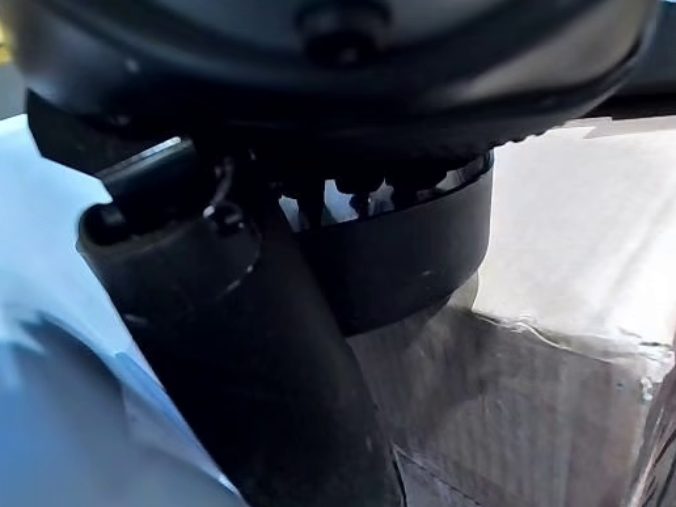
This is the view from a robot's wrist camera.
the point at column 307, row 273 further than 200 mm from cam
No
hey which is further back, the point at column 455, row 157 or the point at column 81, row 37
The point at column 455, row 157
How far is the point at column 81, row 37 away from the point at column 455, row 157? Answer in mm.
Approx. 58 mm
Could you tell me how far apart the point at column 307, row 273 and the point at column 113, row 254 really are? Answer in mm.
Approx. 32 mm
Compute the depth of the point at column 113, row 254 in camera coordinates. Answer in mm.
Approx. 59 mm
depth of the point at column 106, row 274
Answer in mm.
Approx. 60 mm
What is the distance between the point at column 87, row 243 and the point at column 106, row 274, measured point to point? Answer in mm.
Approx. 6 mm
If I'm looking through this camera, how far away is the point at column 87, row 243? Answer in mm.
Approx. 60 mm
